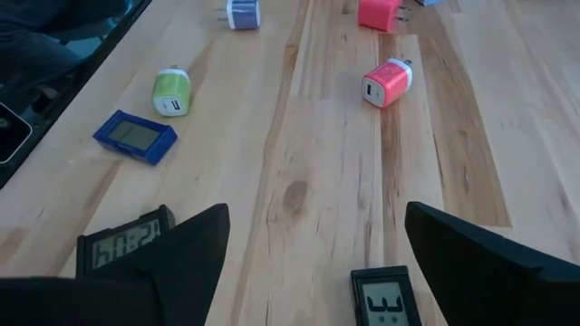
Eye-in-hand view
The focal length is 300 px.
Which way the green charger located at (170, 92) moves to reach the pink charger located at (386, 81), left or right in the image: right.
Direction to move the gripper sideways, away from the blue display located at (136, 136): right.
